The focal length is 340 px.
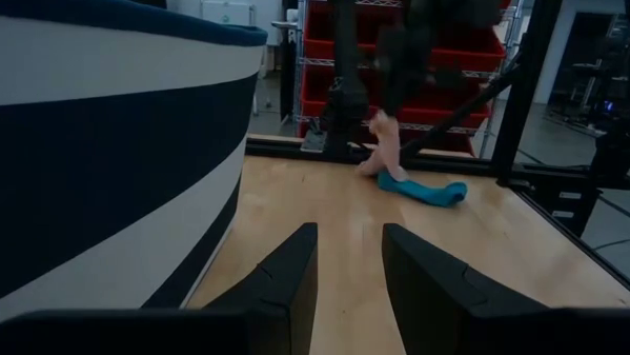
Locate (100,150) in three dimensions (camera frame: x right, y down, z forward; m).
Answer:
(-0.085, -0.011, 0.136)

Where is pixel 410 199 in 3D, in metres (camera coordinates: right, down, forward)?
(0.170, 0.039, 0.601)

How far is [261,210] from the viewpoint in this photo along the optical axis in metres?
0.525

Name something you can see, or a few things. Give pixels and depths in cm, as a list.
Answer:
- pale pink sock (384, 151): 59.9 cm
- teal sock (425, 189): 60.3 cm

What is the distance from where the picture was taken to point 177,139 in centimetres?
18.8

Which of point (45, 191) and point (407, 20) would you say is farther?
point (407, 20)

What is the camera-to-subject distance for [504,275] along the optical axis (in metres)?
0.408

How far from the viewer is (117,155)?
0.146 metres

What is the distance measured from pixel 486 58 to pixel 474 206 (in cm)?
184.6

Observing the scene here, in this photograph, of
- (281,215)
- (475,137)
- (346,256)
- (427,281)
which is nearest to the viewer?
(427,281)

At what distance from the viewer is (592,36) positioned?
4553 millimetres

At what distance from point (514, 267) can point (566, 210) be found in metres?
0.449

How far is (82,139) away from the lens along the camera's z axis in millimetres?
126

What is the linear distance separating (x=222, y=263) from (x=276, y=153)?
1.350 feet

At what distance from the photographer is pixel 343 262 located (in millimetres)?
412

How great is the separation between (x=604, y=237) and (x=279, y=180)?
2729 mm

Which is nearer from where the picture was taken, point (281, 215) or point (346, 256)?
point (346, 256)

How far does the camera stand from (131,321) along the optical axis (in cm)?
3.5
